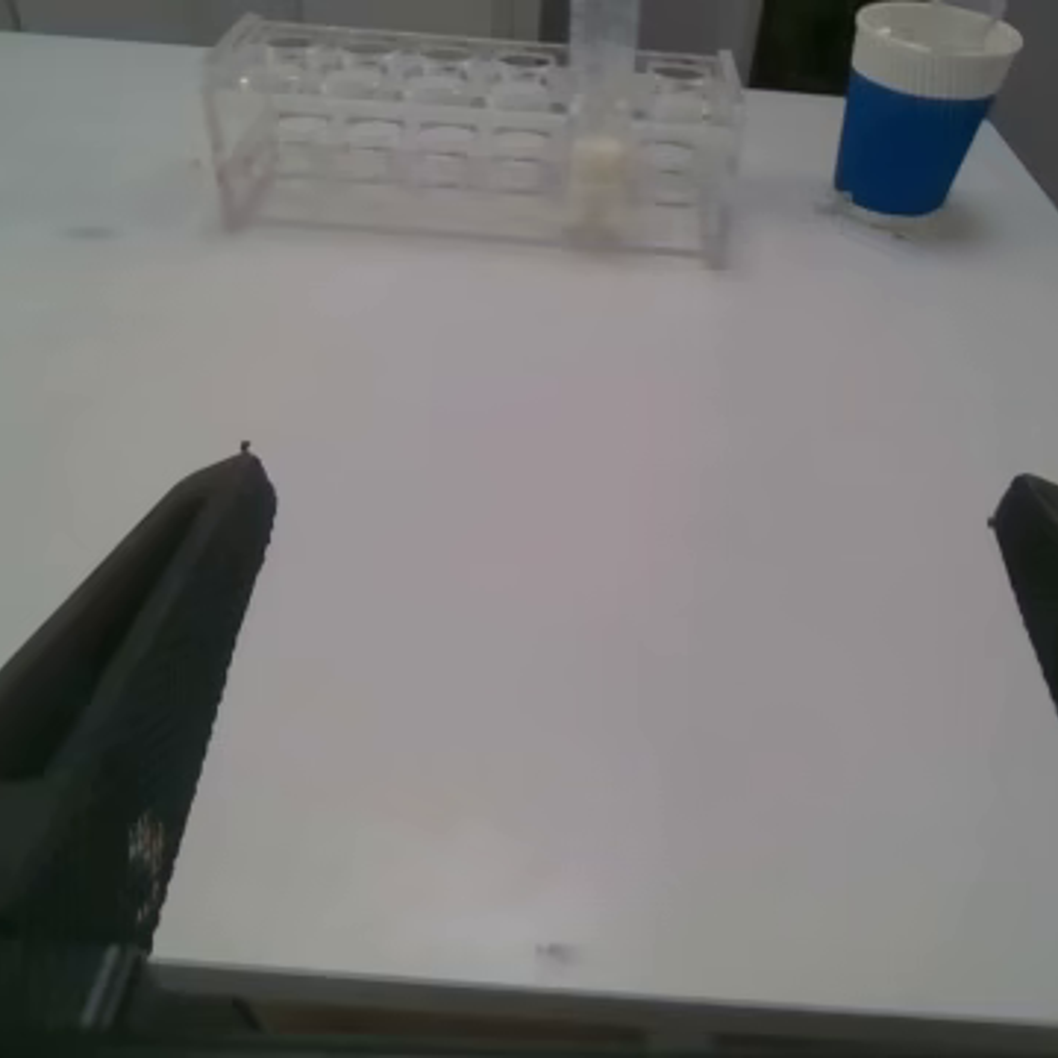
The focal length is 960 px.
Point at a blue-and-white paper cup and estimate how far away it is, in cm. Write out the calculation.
Location: (936, 54)
Edges: (849, 103), (979, 123)
Size in the image = sqrt((979 - 849)^2 + (123 - 103)^2) = 132 px
True size ≈ 6.2 cm
Depth = focal length * true size / size in the image = 960 * 6.2 / 132 = 45.1 cm
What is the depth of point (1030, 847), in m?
0.245
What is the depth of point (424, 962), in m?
0.216
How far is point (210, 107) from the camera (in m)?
0.419
